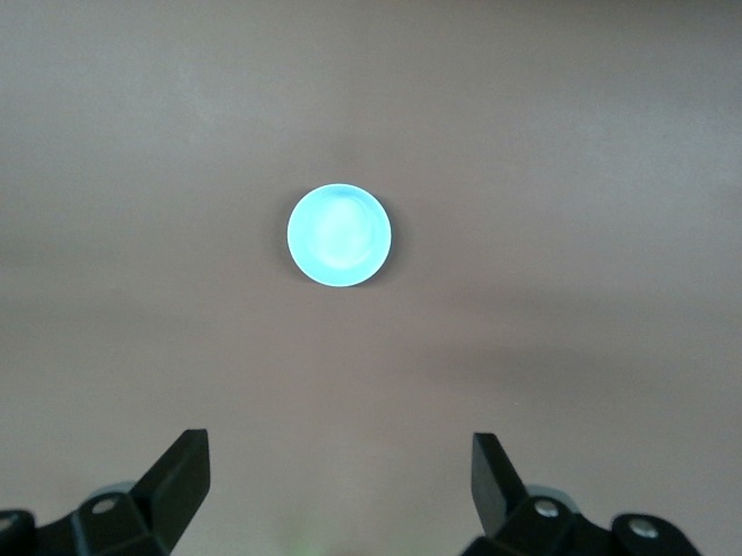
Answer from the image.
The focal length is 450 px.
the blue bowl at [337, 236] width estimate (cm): 12.4
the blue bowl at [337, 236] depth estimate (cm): 56.1
